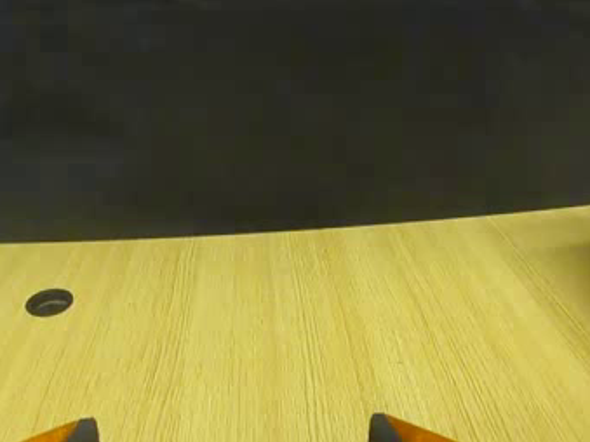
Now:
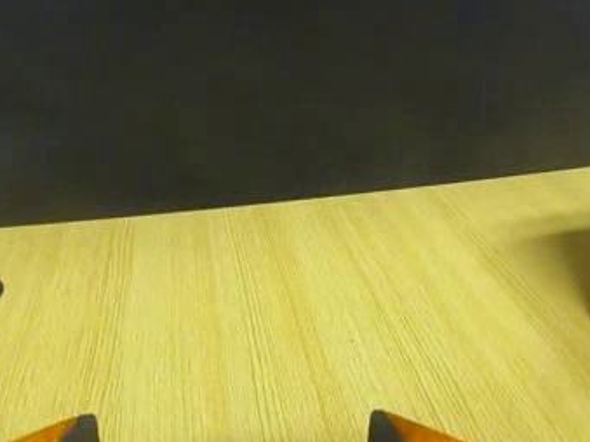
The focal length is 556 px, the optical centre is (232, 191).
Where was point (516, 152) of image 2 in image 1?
[568, 182]
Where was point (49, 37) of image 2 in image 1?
[126, 65]
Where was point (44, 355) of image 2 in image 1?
[108, 364]
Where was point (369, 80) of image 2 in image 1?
[429, 112]
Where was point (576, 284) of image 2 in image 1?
out of view
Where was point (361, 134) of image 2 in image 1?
[420, 163]
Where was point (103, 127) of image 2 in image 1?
[175, 151]
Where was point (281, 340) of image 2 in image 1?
[334, 358]
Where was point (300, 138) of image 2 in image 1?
[361, 166]
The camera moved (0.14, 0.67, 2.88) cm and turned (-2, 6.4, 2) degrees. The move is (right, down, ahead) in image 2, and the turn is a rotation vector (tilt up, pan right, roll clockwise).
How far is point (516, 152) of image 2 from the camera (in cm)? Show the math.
Match in image 1: (568, 182)
Lens distortion: too large to triangulate
Depth ≈ 59.3 cm
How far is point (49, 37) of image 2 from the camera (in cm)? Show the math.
Match in image 1: (126, 65)
Lens distortion: too large to triangulate
Depth ≈ 45.7 cm
